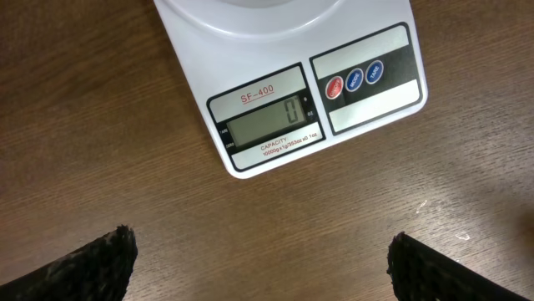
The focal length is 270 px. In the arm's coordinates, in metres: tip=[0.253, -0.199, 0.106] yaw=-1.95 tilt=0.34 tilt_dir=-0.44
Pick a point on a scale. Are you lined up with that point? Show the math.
Scale: pixel (303, 67)
Going straight down, the gripper lands at: (262, 177)
Gap right in the image ≈ 0.026 m
Gap up in the image ≈ 0.079 m
Image right, in the arm's axes = (cos(yaw), sin(yaw)) = (cos(-1.95), sin(-1.95)) = (-0.370, -0.929)
Image up, in the arm's axes = (-sin(yaw), cos(yaw)) = (0.929, -0.370)
Move = gap right × image right + gap up × image up = 0.026 × (-0.370, -0.929) + 0.079 × (0.929, -0.370) = (0.064, -0.053) m
New position = tip + move = (0.253, -0.199) + (0.064, -0.053) = (0.317, -0.252) m
Distance to move = √(0.064² + (-0.053)²) = 0.083 m
Lined up (within 0.02 m)? 0.083 ≥ 0.02, so no
